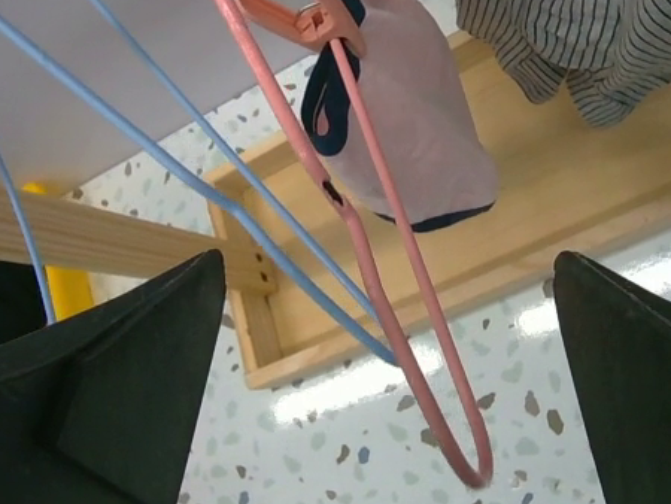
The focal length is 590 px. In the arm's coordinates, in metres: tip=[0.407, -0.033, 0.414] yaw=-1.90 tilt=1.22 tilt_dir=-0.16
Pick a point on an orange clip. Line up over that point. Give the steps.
Orange clip: pixel (327, 21)
Going straight down, the gripper lands at: (587, 344)
Gap right in the picture ~ -0.038 m
Gap up in the picture ~ 0.100 m
Picture right, in the arm's axes = (cos(yaw), sin(yaw)) = (cos(-1.90), sin(-1.90)) = (-0.323, -0.946)
Picture up, in the arm's axes = (-sin(yaw), cos(yaw)) = (0.946, -0.323)
Move = gap right * picture right + gap up * picture up = -0.038 * (-0.323, -0.946) + 0.100 * (0.946, -0.323) = (0.107, 0.004) m
Target = tip + move = (0.407, -0.033) + (0.107, 0.004) = (0.514, -0.029) m
Distance to move = sqrt(0.107**2 + 0.004**2) = 0.107 m
Lined up before moving (within 0.02 m)? 0.107 >= 0.02, so no
